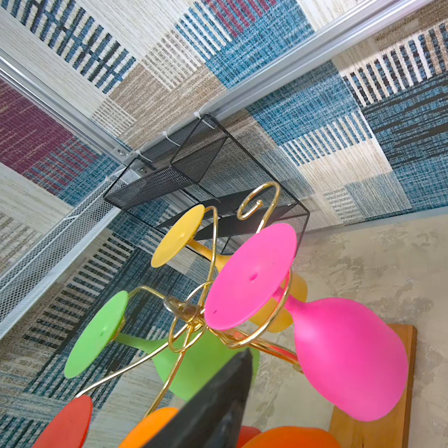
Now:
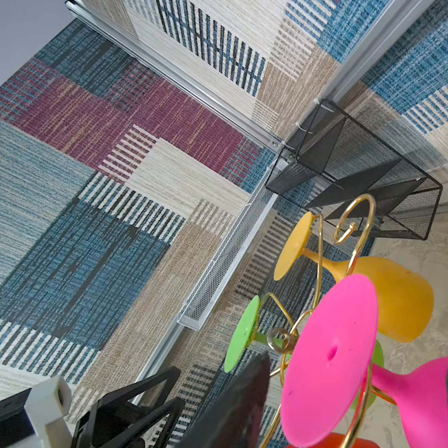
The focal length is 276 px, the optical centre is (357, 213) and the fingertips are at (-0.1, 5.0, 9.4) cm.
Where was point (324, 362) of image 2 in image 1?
[248, 281]
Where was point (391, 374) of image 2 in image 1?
[294, 299]
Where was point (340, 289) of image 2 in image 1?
[257, 239]
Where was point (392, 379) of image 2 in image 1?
[295, 302]
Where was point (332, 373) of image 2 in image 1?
[256, 286]
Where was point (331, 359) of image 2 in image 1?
[253, 279]
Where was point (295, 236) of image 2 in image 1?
[179, 227]
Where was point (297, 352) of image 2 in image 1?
[220, 282]
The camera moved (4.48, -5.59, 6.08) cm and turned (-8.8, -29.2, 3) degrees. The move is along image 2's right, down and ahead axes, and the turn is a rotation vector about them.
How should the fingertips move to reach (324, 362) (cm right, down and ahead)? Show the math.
In image 1: (248, 281)
Lens distortion: small
Corrected for the turn = (248, 281) rotated by (8.8, 29.2, -3) degrees = (397, 235)
Parallax in y = 235 - 362 = -127 px
Pixels from centre = 235 - 213 = 22 px
Depth = (focal length × move down - pixels from centre × move ahead) / parallax = (276 × (-5.59) - 22 × 6.08) / (-127) = (-1542.84 - 133.76) / (-127) = -1676.6 / (-127) = 13.2 cm
Right of the camera ≈ -1.6 cm
Down from the camera ≈ 6.7 cm
From the fingertips = (right, down, depth) - fingertips = (-1.6, 6.7, 13.2) - (-0.1, 5.0, 9.4) = (-1.5, 1.7, 3.8) cm
Between the fingers? no
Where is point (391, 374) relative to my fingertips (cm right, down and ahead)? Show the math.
In image 1: (294, 299)
Lens distortion: small
Corrected for the turn = (294, 299) rotated by (8.8, 29.2, -3) degrees = (441, 254)
Parallax in y = 254 - 374 = -120 px
Pixels from centre = 254 - 213 = 41 px
Depth = (focal length × move down - pixels from centre × move ahead) / parallax = (276 × (-5.59) - 41 × 6.08) / (-120) = (-1542.84 - 249.28) / (-120) = -1792.12 / (-120) = 14.9 cm
Right of the camera ≈ 1.9 cm
Down from the camera ≈ 8.1 cm
From the fingertips = (right, down, depth) - fingertips = (1.9, 8.1, 14.9) - (-0.1, 5.0, 9.4) = (2.0, 3.1, 5.5) cm
Between the fingers? no
